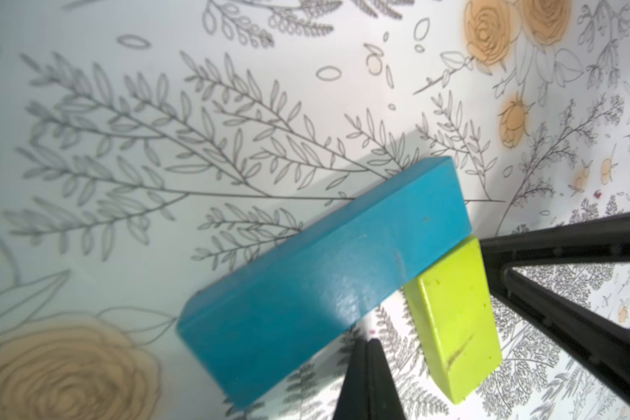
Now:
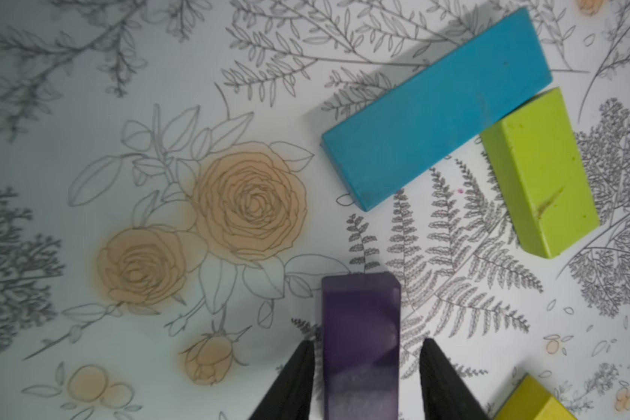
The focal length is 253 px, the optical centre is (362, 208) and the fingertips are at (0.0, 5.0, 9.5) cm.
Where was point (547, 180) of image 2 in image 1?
[459, 330]
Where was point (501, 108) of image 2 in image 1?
[420, 263]
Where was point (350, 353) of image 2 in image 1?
out of view
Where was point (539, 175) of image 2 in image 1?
[451, 326]
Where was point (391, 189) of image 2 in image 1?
[281, 378]
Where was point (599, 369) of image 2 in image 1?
out of view
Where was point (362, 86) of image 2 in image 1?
[256, 225]
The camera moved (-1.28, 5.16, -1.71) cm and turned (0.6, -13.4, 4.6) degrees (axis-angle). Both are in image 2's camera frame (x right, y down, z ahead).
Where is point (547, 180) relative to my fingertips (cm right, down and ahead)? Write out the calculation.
Same point in image 1: (459, 330)
Lens distortion: small
Corrected for the turn = (459, 330) rotated by (-0.6, 13.4, -4.6) degrees = (548, 338)
Parallax in y = 338 - 180 = 158 px
Pixels from centre = 338 - 208 = 130 px
Depth = (focal length · move down - pixels from centre · move ahead) / parallax = (253 · 5.16 - 130 · (-1.71)) / 158 = (1305.48 - (-222.3)) / 158 = 1527.78 / 158 = 9.7 cm
Right of the camera = (x - centre x) · depth / focal length = (547 - 362) · 9.7 / 253 = 7.1 cm
Down from the camera = (y - centre y) · depth / focal length = (180 - 208) · 9.7 / 253 = -1.1 cm
Offset = (right, down, depth) - fingertips = (7.1, -1.1, 9.7) - (0.0, 5.0, 9.5) = (7.1, -6.1, 0.2) cm
Between the fingers? no
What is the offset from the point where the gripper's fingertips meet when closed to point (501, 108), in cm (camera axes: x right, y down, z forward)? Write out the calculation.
Same point in image 1: (420, 263)
Lens distortion: small
Corrected for the turn = (420, 263) rotated by (-0.6, 13.4, -4.6) degrees = (492, 263)
Parallax in y = 263 - 108 = 155 px
Pixels from centre = 263 - 208 = 55 px
Depth = (focal length · move down - pixels from centre · move ahead) / parallax = (253 · 5.16 - 55 · (-1.71)) / 155 = (1305.48 - (-94.05)) / 155 = 1399.53 / 155 = 9.0 cm
Right of the camera ≈ 4.9 cm
Down from the camera ≈ -3.3 cm
Offset = (right, down, depth) - fingertips = (4.9, -3.3, 9.0) - (0.0, 5.0, 9.5) = (4.9, -8.3, -0.5) cm
Between the fingers? no
